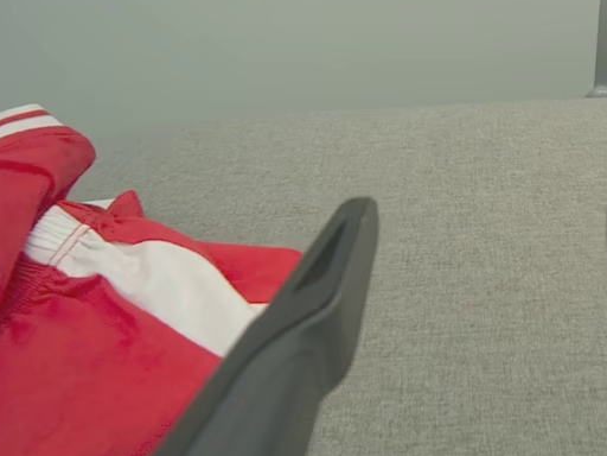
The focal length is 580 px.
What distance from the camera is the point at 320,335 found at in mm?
82

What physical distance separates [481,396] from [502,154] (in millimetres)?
175

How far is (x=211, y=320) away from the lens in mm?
235

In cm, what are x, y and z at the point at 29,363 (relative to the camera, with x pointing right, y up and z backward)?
(-8.9, -4.5, -22.7)

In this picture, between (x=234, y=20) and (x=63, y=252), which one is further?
(x=234, y=20)

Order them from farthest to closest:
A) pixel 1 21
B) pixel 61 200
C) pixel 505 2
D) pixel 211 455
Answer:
pixel 1 21
pixel 505 2
pixel 61 200
pixel 211 455

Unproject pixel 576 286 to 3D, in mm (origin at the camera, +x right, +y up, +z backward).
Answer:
(118, -27, -238)

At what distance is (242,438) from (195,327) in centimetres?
16.8

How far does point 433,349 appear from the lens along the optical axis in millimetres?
234

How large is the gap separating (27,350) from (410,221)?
0.552ft

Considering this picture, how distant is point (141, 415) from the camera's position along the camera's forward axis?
0.214m

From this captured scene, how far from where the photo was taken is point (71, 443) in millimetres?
209

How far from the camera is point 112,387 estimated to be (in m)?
0.223

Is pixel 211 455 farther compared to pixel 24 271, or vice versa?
pixel 24 271

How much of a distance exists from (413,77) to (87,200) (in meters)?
0.434

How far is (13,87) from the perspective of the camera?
84.2 cm

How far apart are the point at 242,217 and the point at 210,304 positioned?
10.9cm

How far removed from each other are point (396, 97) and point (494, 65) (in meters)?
0.132

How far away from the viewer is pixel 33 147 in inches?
11.47

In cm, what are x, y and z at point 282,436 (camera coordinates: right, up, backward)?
(-0.2, -2.4, -7.3)

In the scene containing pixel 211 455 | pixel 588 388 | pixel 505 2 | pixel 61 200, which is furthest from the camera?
pixel 505 2

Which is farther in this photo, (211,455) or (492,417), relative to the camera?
(492,417)

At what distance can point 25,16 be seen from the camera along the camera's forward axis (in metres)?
0.775
